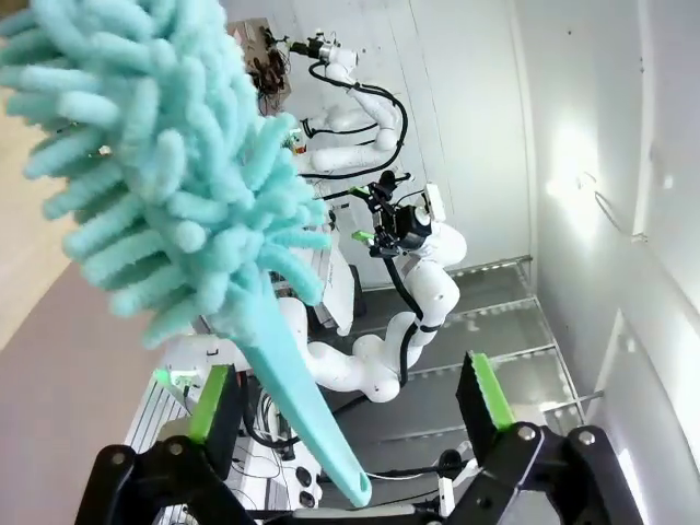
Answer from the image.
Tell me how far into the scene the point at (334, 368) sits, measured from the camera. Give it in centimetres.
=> Approx. 104.2 centimetres
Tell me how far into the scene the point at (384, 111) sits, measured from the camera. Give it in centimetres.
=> Approx. 168.9 centimetres
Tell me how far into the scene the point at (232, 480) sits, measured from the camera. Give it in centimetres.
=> Approx. 102.7 centimetres
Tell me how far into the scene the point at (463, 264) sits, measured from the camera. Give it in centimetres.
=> Approx. 411.5 centimetres
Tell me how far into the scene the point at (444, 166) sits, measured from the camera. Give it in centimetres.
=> Approx. 347.9 centimetres
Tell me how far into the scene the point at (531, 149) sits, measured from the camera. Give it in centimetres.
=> Approx. 328.5 centimetres
